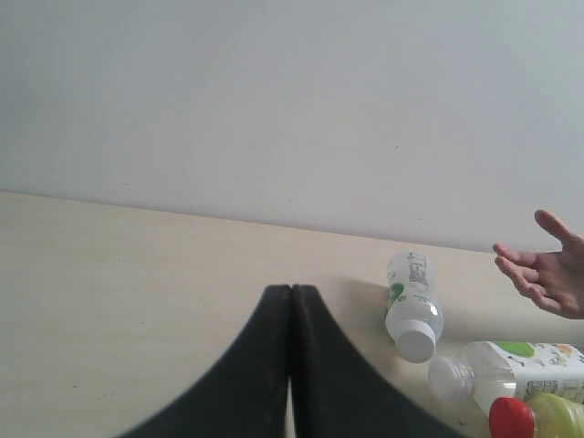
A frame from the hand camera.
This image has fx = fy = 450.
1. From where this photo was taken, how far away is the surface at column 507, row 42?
Approximately 68.0 cm
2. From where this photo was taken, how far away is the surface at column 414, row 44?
Approximately 65.7 cm
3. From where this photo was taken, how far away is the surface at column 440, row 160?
Approximately 74.9 cm
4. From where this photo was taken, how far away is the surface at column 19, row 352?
Approximately 38.2 cm
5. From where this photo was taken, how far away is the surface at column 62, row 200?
Approximately 65.5 cm
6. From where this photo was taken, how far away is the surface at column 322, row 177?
Approximately 72.6 cm
